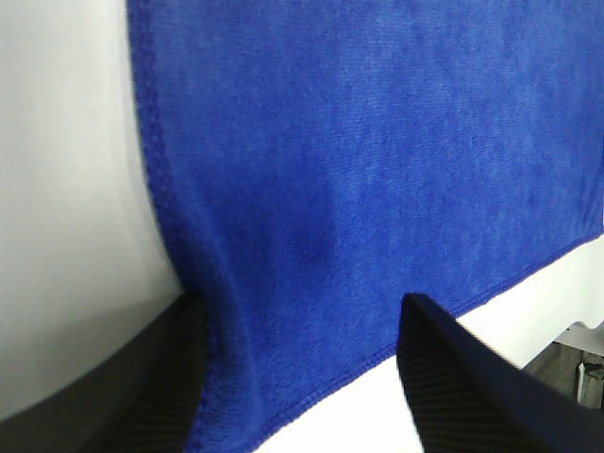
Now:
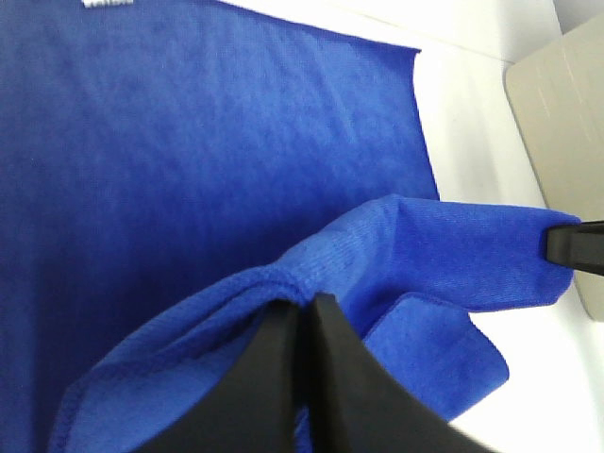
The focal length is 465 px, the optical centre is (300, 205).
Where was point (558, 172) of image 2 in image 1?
out of view
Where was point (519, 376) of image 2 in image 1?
out of view
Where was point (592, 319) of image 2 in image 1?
out of view
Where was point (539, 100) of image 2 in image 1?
out of view
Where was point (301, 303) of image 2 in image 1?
on the gripper
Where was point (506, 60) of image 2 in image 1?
out of view
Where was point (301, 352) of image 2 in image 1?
on the gripper
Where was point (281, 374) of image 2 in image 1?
on the gripper
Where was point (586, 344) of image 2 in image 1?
out of view
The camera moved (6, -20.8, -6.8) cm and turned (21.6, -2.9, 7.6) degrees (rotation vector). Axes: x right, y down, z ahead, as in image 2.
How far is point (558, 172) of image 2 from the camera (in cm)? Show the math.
In image 1: out of view, so can't triangulate
Depth ~ 52.9 cm
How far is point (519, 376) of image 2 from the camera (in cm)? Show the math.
In image 1: out of view, so can't triangulate
Depth ~ 42.6 cm
